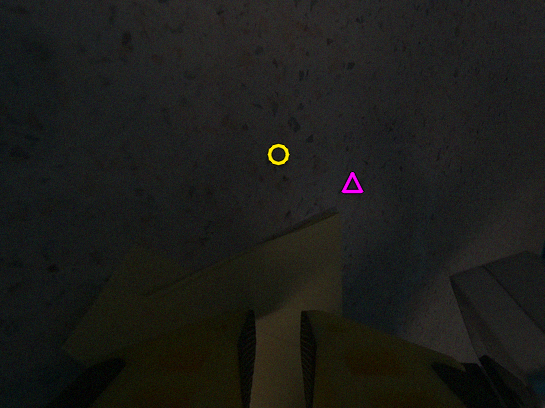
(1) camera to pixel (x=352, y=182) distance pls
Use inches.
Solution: 4.5 inches.
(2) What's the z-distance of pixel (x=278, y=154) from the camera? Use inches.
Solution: 3.4 inches.
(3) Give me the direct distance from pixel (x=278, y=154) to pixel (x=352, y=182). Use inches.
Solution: 1.5 inches.
